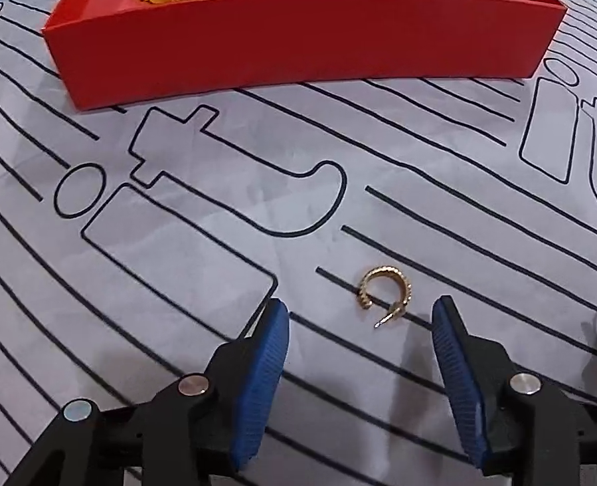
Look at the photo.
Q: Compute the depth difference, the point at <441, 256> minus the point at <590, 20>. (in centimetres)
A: -8.9
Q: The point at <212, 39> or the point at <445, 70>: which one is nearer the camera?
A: point at <212, 39>
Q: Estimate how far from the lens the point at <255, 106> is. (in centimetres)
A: 17.1
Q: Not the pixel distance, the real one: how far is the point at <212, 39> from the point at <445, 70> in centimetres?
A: 11.1
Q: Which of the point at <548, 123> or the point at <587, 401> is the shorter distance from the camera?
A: point at <587, 401>
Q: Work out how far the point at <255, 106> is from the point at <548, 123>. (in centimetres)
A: 14.6
